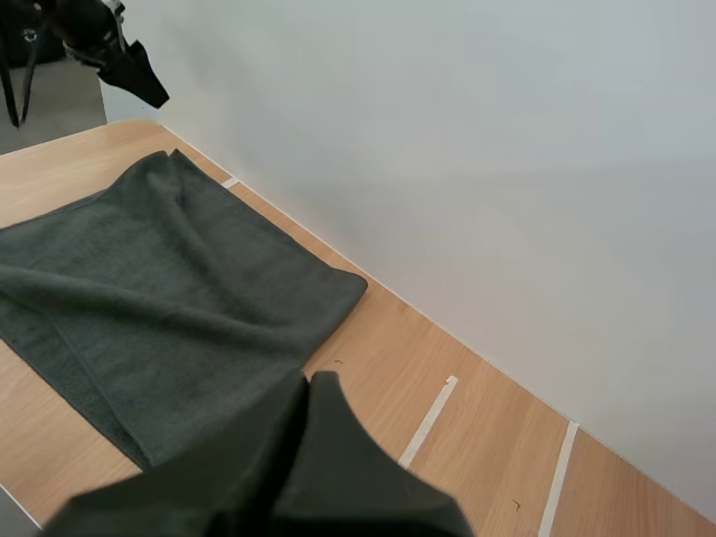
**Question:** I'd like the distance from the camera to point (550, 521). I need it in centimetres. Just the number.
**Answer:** 47.6

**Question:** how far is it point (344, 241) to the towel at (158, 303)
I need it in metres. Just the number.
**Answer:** 0.262

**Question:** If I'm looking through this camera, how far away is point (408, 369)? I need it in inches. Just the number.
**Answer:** 21.8

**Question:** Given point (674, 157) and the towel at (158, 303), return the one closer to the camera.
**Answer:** point (674, 157)

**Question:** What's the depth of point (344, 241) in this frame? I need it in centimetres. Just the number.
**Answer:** 63.4

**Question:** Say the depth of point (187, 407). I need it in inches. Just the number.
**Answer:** 17.2

